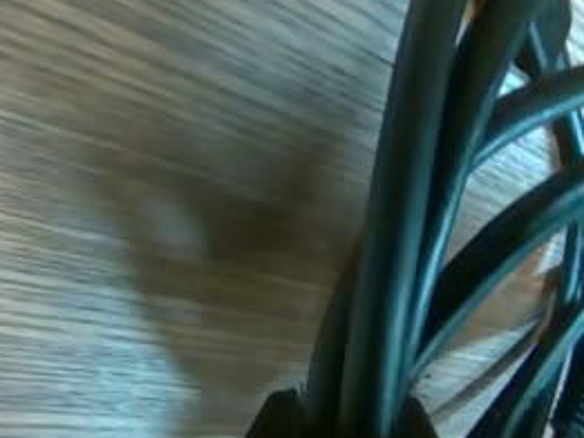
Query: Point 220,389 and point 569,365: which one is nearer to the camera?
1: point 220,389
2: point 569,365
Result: 1: point 220,389
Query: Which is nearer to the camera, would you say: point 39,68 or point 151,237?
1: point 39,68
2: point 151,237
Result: 1: point 39,68
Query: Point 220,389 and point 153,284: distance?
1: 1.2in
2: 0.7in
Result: 1: 1.2in
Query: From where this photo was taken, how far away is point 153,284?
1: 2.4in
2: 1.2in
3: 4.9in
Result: 3: 4.9in
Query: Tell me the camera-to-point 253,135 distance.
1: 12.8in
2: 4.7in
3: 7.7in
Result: 2: 4.7in
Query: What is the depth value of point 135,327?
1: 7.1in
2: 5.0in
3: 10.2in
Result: 2: 5.0in
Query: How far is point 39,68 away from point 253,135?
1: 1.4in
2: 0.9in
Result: 1: 1.4in
